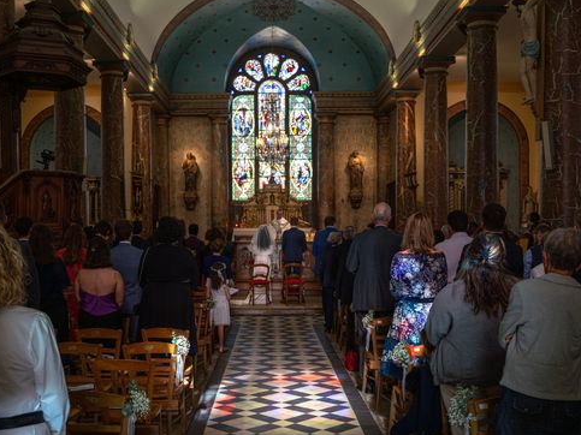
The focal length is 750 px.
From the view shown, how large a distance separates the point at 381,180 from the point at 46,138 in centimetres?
1097

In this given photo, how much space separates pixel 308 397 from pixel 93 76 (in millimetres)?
15620

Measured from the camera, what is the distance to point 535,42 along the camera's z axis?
9.29 m

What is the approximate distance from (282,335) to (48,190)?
5.49 m

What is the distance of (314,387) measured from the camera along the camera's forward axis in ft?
28.8

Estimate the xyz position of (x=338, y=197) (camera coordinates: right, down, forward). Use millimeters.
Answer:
(1590, -654, 25035)

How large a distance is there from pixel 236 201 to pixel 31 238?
2009 centimetres

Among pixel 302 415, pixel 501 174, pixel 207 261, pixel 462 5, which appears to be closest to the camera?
pixel 302 415

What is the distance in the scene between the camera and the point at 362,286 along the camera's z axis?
7922 millimetres

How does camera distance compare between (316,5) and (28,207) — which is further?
(316,5)

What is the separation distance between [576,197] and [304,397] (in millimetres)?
3810

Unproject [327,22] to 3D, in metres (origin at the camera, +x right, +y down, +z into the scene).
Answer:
(1.16, -6.15, 23.95)

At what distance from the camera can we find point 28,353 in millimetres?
2884

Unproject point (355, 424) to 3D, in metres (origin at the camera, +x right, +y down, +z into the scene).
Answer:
(0.62, 1.99, 7.16)

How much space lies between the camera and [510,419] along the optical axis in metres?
3.81

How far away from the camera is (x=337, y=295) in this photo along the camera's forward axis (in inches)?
447

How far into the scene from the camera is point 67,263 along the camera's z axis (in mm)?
7099

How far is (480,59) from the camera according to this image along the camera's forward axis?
41.6 feet

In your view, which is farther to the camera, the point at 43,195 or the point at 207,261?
the point at 207,261

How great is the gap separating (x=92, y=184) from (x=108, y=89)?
3.24 m

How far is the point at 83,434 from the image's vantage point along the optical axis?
415 cm

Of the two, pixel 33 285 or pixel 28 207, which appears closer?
pixel 33 285

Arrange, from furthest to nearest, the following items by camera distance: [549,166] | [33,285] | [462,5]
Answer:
[462,5], [549,166], [33,285]
